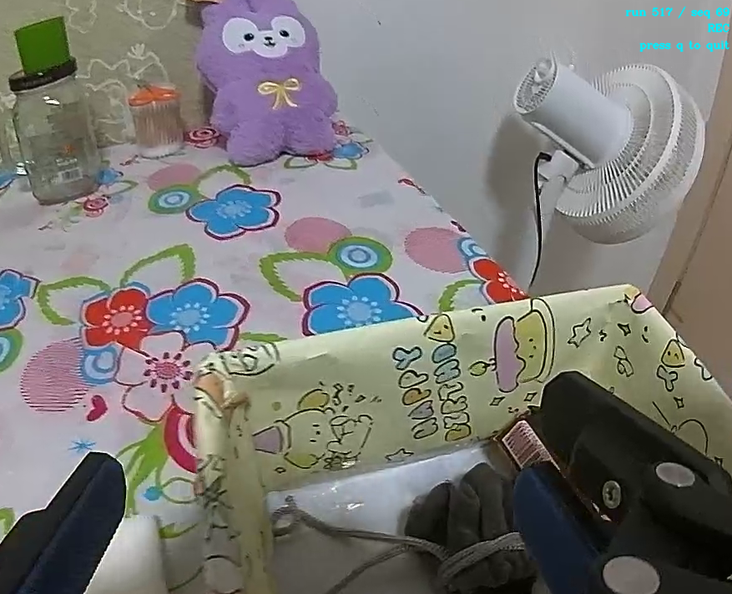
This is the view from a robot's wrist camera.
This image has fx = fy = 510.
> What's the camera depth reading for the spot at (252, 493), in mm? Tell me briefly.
About 175 millimetres from the camera.
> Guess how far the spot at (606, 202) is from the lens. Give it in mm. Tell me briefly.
Maybe 649 millimetres.
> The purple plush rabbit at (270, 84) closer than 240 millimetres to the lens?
No
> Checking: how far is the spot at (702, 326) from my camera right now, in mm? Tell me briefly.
Its depth is about 1092 millimetres.
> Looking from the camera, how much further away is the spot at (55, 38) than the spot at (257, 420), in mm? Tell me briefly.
My estimate is 183 millimetres.
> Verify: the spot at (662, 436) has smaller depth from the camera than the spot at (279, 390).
Yes
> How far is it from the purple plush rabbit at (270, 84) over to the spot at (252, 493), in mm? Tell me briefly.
Straight line: 433 millimetres.
